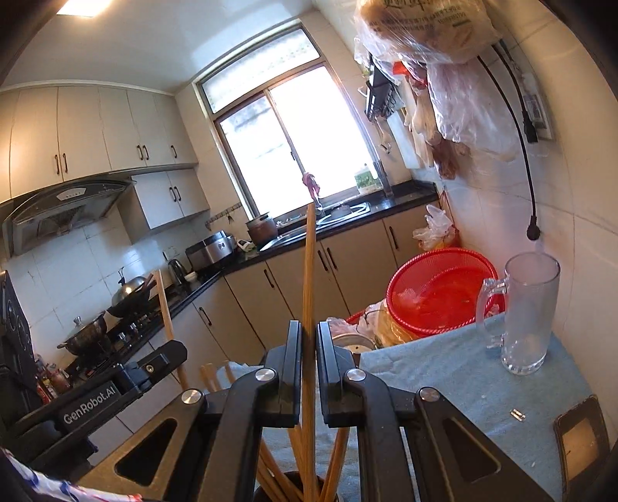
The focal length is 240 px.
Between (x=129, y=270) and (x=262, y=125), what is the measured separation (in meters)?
1.553

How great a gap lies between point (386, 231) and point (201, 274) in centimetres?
126.3

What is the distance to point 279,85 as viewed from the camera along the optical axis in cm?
153.1

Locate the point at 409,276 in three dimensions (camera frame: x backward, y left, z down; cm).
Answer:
(-72.1, -34.0, 3.2)

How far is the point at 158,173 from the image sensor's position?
145.4 cm

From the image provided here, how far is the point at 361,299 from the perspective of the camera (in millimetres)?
1387

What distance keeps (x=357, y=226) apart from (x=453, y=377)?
3.397 feet

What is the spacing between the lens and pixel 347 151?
64.12 inches

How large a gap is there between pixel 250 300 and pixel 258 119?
1487 mm

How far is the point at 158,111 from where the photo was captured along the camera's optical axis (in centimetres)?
140.0

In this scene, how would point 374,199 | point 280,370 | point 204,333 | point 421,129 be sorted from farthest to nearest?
point 374,199, point 204,333, point 421,129, point 280,370

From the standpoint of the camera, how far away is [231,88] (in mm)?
1621

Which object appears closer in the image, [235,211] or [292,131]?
[292,131]

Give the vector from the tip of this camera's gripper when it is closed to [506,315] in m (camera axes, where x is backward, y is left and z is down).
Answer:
(-0.093, -0.263, 0.027)

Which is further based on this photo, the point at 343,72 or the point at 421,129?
the point at 343,72

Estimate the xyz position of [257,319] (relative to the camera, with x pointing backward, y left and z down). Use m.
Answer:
(-1.635, 0.342, 0.373)

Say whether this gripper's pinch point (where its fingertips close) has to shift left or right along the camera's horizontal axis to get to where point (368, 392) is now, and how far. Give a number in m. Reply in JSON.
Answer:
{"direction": "right", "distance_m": 0.020}

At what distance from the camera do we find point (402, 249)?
120.9 centimetres

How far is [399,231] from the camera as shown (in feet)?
3.866

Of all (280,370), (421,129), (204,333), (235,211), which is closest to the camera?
(280,370)

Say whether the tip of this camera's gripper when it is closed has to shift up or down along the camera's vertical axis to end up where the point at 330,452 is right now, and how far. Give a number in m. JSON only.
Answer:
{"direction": "down", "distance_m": 0.209}

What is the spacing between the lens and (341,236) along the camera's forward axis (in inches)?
50.00

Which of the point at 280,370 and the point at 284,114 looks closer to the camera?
the point at 280,370

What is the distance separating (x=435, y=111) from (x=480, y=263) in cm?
44.4

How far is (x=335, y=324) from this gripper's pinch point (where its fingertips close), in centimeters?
71.0

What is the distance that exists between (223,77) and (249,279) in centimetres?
189.8

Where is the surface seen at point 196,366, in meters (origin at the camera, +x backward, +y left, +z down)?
(-1.106, 0.585, 0.538)
